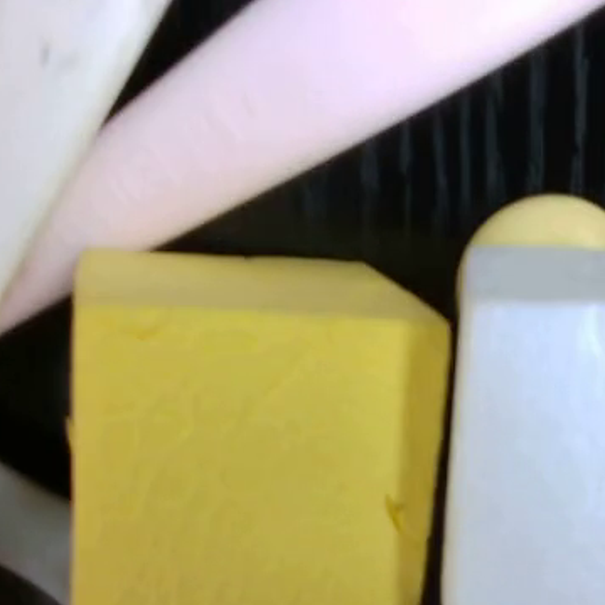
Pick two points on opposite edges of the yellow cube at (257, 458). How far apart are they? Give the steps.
True span ≈ 3.4 cm
Edges: (71, 451), (437, 466)
Span in pixels = sqrt((437 - 71)^2 + (466 - 451)^2) = 366 px
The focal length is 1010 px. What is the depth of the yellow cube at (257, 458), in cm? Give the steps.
Distance = focal length * true span / span in pixels = 1010 * 3.4 / 366 = 9.4 cm
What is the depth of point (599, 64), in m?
0.122
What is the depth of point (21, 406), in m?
0.136
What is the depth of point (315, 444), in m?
0.098
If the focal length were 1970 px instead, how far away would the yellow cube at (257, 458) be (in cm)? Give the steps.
Distance = focal length * true span / span in pixels = 1970 * 3.4 / 366 = 18.3 cm
